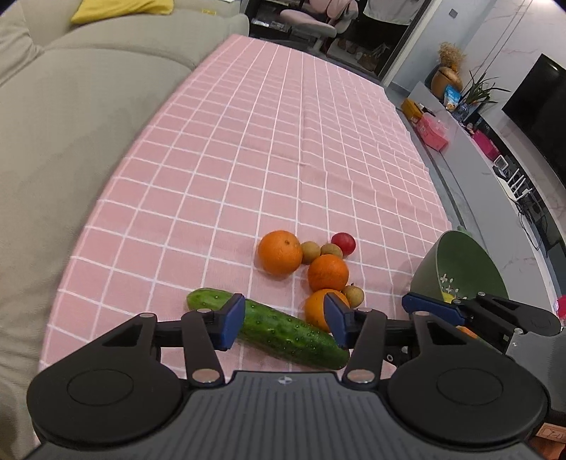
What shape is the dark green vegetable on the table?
It's a long cylinder with rounded ends.

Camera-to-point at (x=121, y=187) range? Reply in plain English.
Roughly 26.4 cm from the viewpoint.

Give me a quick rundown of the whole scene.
Some produce is laid out on a cloth-covered table, with a green container on the right and a black gripper in the foreground. A pale sofa runs along the left side, and a cluttered white surface with a dark screen is on the right.

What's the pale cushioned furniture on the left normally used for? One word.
Sitting

